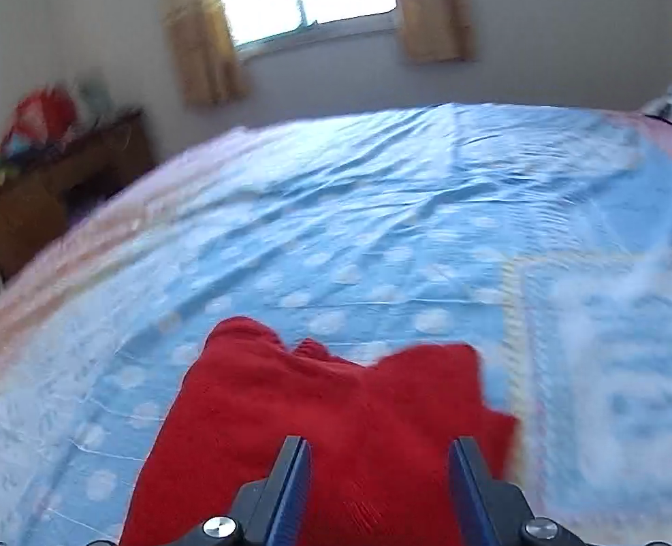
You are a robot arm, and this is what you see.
Question: From where this photo was taken, how far away is the spot at [52, 337]? (in cm) Format: JSON
Answer: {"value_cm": 45.2}

Question: Which one is more distant from the lens: the spot at [579, 326] or the spot at [252, 73]? Format: JSON
Answer: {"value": "spot at [252, 73]"}

Question: Depth reading at the spot at [664, 124]? (in cm) Format: JSON
Answer: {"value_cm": 78.9}

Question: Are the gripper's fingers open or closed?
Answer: Open

Question: What depth does the camera see the brown wooden desk at [53, 197] at? (in cm) Format: JSON
Answer: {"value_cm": 163.4}

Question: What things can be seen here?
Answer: Bed, red cloth item, desk, window, curtains, gripper

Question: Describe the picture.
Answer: A two-fingered gripper is held over a red piece of fabric on a bed with a patterned blue sheet, with a window and a wooden desk in the background.

